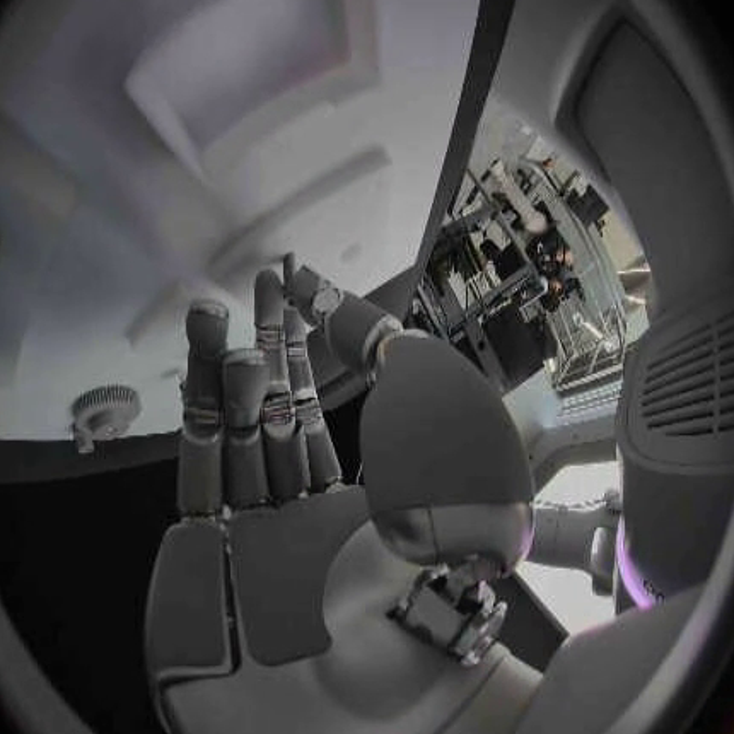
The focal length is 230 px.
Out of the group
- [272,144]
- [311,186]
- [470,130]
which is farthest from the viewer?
[470,130]

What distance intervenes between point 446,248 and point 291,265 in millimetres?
1148

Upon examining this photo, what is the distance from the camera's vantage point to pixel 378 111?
7.9cm

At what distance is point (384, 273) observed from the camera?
23.8cm

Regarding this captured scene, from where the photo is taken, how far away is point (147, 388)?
0.460 feet

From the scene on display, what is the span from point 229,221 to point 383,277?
7.05 inches

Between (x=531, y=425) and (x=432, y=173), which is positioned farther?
(x=531, y=425)

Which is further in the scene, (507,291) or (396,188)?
(507,291)

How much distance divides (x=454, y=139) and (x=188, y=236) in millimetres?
171

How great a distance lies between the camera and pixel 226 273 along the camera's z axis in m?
0.111

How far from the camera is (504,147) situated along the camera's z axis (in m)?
1.291

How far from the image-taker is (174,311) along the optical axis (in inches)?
4.09

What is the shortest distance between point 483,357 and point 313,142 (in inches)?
46.53

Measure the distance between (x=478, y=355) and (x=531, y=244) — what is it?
1.756 meters

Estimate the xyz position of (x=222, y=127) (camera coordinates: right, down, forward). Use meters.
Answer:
(-0.048, -0.066, 0.051)

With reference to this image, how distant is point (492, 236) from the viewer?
6.835 ft

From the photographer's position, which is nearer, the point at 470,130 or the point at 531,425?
the point at 470,130

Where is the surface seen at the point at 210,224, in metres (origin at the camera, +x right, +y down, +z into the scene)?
(-0.070, -0.052, 0.080)

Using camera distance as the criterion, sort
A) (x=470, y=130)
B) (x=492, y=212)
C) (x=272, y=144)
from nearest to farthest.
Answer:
1. (x=272, y=144)
2. (x=470, y=130)
3. (x=492, y=212)

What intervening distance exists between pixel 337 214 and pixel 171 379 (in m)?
0.180

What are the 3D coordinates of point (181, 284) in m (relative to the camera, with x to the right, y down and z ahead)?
(-0.098, -0.035, 0.093)

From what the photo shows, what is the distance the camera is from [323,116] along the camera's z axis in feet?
0.228

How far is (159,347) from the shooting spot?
0.116 m
